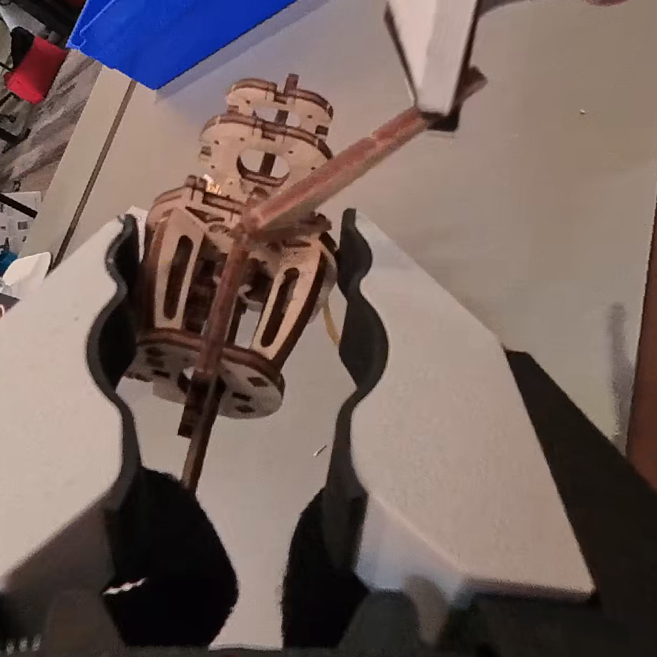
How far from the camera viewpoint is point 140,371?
119 millimetres

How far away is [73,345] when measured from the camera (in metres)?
0.089

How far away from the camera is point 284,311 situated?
122 millimetres

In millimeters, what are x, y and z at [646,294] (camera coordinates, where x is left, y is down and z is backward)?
(-103, -13, -218)

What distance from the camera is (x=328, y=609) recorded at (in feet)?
0.836

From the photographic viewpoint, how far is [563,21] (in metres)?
0.285

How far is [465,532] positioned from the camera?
0.237 ft

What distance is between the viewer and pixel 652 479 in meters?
0.206

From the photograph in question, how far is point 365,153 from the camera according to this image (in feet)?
0.355

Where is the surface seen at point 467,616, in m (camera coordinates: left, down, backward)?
(-0.014, 0.030, -0.069)

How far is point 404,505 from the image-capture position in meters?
0.074

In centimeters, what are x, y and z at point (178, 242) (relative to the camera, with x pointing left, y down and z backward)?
(3.2, -1.8, -11.8)
